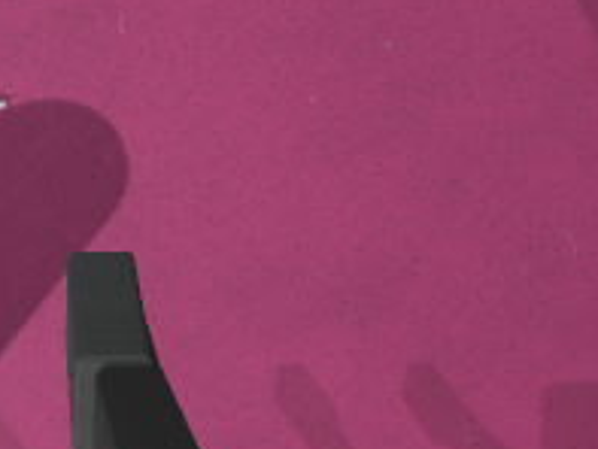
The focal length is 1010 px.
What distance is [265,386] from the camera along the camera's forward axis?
0.538 meters

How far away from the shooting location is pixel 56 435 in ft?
1.725

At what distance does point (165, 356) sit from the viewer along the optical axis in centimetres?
51.4

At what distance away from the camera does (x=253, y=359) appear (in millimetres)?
527
